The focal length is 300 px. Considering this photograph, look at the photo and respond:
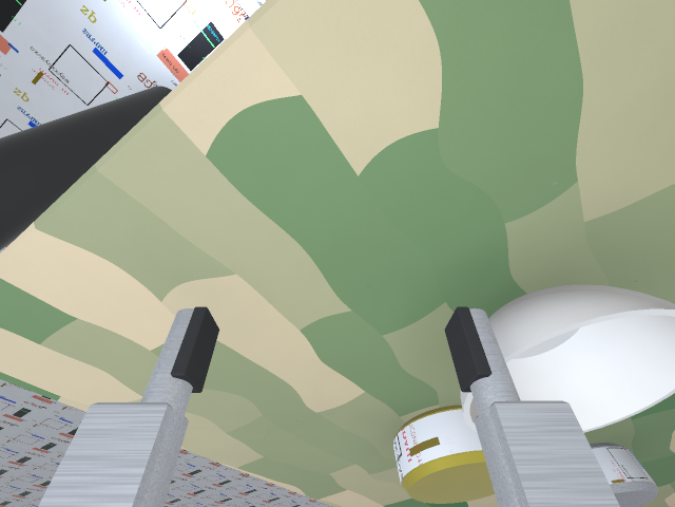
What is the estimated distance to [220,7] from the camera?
1.977 feet

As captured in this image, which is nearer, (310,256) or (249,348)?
(310,256)

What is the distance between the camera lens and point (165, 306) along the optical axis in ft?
0.456

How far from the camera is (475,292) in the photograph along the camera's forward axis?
0.479 ft

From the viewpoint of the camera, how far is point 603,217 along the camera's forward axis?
125 mm

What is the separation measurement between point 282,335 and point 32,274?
0.352 ft

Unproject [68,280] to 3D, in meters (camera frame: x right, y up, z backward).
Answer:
(-0.113, -0.011, -0.127)

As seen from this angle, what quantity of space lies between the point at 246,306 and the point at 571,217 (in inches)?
5.74

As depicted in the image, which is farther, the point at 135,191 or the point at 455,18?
the point at 135,191

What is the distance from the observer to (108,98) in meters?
0.682

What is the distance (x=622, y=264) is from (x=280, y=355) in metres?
0.175

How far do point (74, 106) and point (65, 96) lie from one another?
21mm

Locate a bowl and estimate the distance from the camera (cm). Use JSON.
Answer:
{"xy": [587, 357], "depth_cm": 16.3}

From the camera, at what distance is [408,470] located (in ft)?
0.652

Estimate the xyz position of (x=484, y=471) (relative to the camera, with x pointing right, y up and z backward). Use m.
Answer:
(0.094, -0.139, -0.192)

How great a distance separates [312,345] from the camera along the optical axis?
162mm

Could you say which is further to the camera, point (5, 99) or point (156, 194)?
point (5, 99)

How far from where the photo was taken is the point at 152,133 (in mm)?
95

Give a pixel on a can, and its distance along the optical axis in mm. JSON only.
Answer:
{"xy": [441, 458], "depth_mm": 186}
